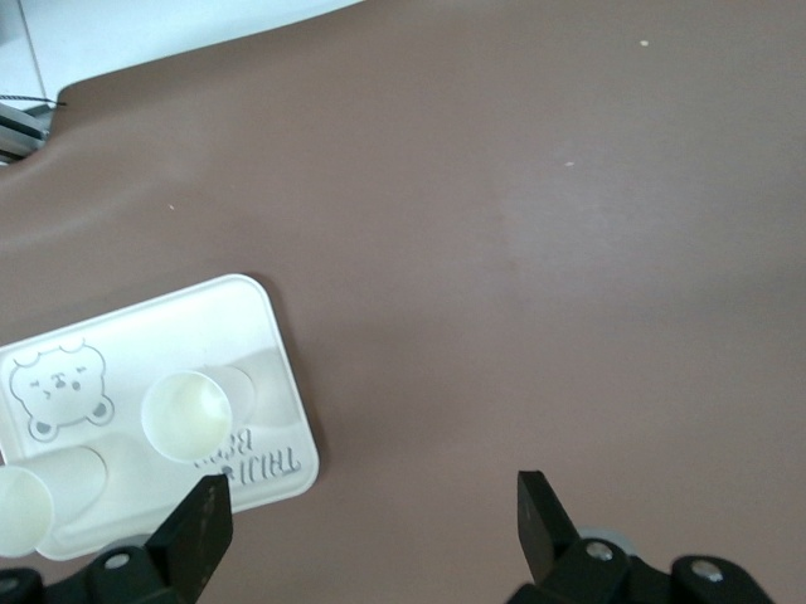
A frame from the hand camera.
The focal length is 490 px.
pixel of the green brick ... Not in frame
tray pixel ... (271, 316)
